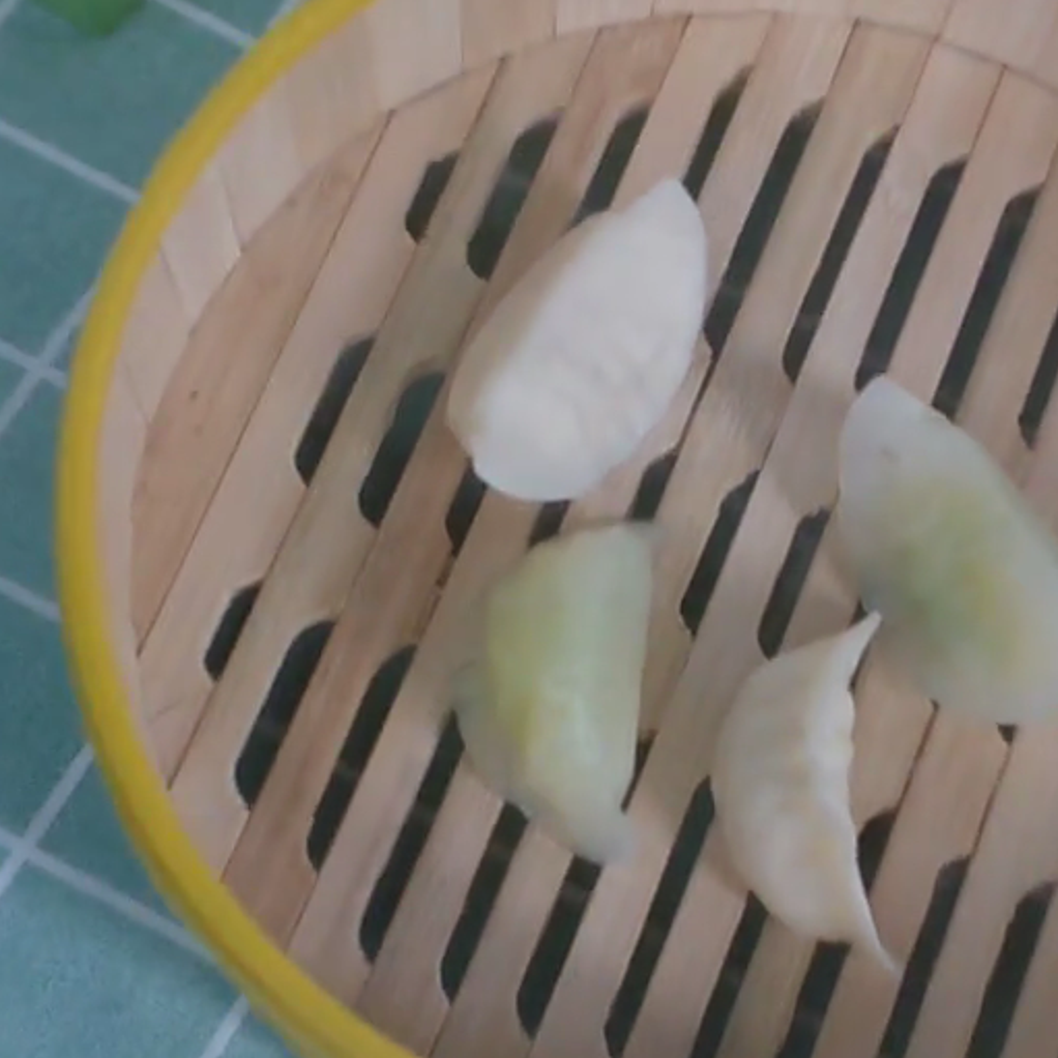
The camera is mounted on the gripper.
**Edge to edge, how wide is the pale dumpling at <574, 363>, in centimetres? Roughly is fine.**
3cm.

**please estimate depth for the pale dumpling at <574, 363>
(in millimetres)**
301mm.

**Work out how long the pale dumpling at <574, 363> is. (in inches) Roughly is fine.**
2in.

